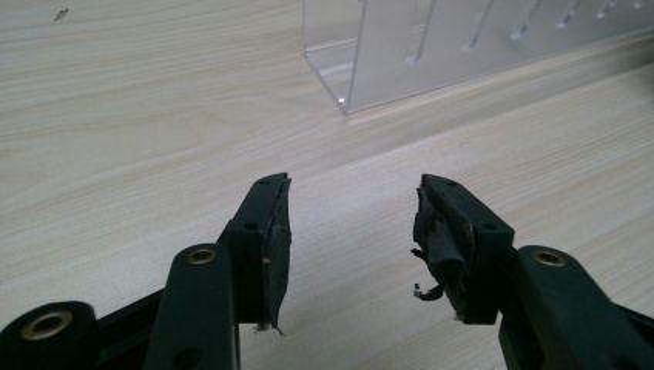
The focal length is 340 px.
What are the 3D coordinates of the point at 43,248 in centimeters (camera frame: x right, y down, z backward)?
(-12.1, 2.7, -14.2)

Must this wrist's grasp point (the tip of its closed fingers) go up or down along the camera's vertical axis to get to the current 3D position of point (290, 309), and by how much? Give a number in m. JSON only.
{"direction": "down", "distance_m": 0.043}

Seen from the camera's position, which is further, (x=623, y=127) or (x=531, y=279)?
(x=623, y=127)

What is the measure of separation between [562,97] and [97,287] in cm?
28.4

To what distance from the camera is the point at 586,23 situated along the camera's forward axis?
22.7 centimetres

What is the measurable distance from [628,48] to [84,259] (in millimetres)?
387

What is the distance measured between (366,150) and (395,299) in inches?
3.20

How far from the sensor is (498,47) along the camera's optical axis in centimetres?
20.5

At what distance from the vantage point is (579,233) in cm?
16.5

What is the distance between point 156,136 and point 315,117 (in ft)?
0.29

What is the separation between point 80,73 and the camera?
0.670ft

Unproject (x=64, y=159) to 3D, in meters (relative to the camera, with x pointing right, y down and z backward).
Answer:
(-0.133, -0.013, -0.168)

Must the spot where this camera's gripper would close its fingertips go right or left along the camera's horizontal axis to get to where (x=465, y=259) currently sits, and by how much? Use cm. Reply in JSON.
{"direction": "right", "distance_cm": 2.3}

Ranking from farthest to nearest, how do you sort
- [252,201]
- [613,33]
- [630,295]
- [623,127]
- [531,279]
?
[613,33] → [623,127] → [630,295] → [252,201] → [531,279]

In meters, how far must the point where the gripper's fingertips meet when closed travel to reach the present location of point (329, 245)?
0.04

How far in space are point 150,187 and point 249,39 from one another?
12.9 cm

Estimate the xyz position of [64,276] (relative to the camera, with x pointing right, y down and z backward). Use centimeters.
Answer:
(-10.8, 3.8, -13.7)

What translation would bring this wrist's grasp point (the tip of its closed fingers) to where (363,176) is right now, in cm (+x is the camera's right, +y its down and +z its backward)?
(0.9, -1.2, -6.2)

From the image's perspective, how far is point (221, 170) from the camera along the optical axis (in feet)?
0.56

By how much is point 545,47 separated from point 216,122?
223 mm

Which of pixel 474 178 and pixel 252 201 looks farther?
pixel 474 178

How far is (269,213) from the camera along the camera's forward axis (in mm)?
81

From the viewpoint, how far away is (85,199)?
0.16 m

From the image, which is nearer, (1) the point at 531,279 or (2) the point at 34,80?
(1) the point at 531,279

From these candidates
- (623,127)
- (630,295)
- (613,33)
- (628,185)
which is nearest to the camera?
(630,295)

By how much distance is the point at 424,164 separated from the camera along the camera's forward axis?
183mm

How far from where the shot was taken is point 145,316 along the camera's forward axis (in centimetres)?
6.4
